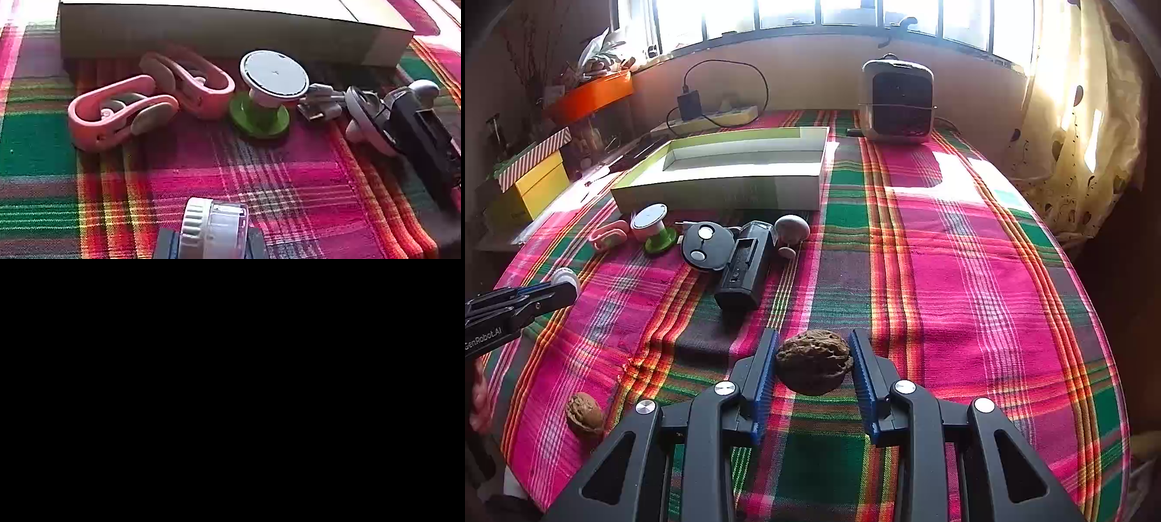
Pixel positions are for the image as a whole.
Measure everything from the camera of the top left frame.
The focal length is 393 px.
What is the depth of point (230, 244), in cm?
11.1
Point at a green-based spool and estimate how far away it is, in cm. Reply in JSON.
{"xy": [265, 97], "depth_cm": 17.8}
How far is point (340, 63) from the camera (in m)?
0.261
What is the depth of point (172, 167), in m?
0.174
